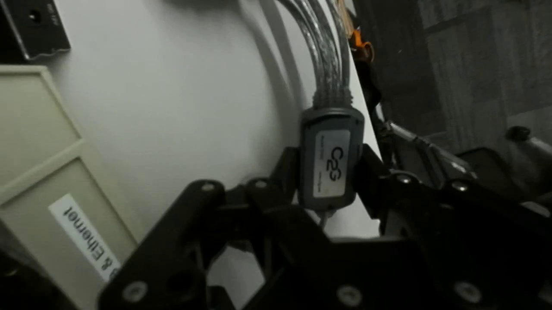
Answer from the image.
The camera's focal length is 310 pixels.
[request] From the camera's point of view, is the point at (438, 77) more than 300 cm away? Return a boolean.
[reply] False
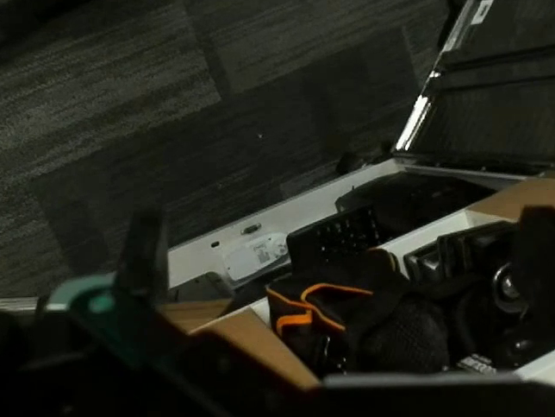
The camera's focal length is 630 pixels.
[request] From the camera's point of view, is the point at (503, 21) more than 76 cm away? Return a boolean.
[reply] True
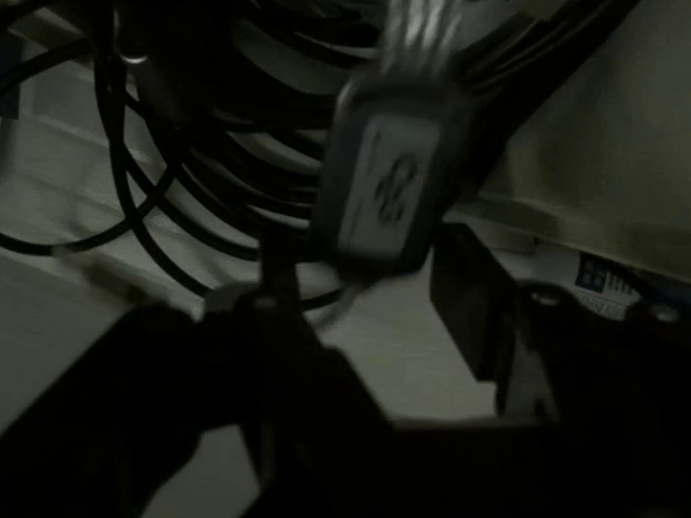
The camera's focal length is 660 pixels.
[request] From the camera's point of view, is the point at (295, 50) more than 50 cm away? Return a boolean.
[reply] False
